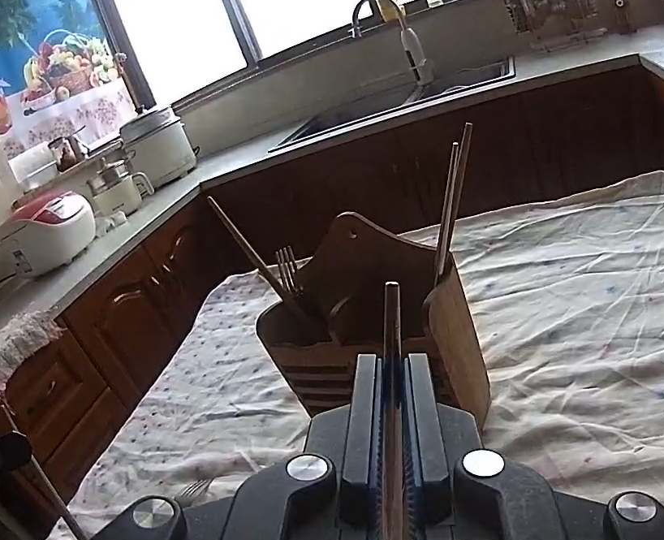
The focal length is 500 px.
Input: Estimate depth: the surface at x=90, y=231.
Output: 1.48 m
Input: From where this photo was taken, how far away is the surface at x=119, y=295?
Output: 1.30 m
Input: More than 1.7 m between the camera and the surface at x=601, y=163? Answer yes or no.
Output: no
